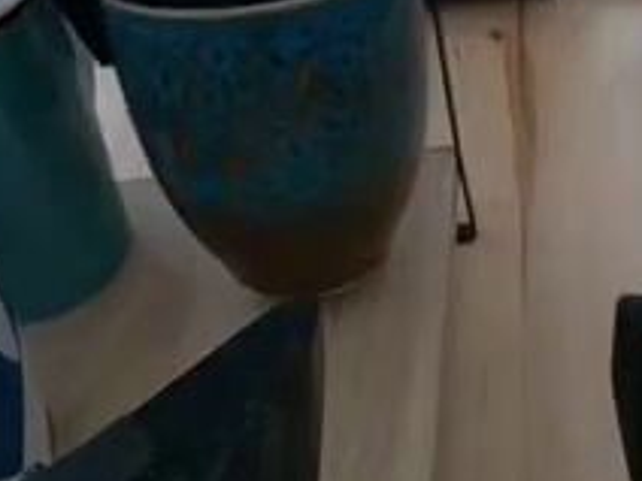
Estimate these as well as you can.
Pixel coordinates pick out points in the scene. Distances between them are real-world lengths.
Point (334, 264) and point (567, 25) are 28.0 cm apart.
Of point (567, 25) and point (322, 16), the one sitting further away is point (567, 25).
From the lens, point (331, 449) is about 30.2 cm away.
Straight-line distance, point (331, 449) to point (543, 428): 8.3 cm.
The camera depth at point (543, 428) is 34.1 cm.
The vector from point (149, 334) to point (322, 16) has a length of 14.7 cm.
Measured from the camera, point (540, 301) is 39.1 cm away.
